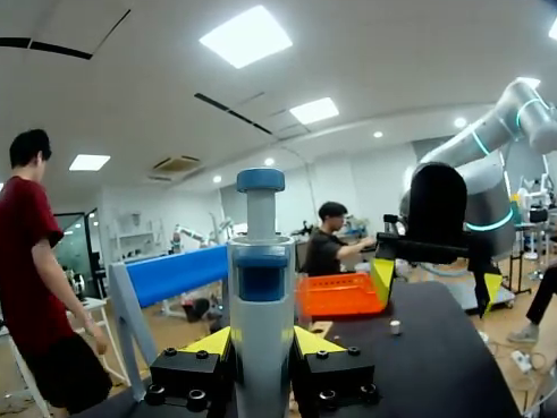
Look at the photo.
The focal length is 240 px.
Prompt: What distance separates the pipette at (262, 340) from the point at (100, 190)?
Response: Going straight from the pipette at (262, 340) to the point at (100, 190) covers 541 cm.

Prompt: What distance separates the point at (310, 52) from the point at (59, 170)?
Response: Going straight from the point at (310, 52) to the point at (59, 170) covers 399 cm.

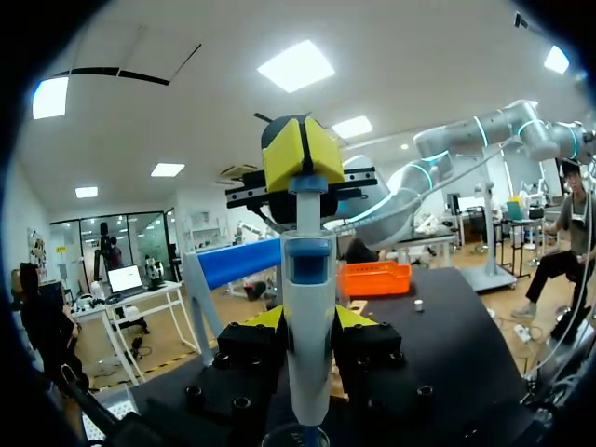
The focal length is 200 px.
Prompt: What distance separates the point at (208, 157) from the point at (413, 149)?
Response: Going straight from the point at (208, 157) to the point at (413, 149) covers 463 cm.

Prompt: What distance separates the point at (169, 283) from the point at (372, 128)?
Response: Going straight from the point at (169, 283) to the point at (372, 128) covers 389 cm.

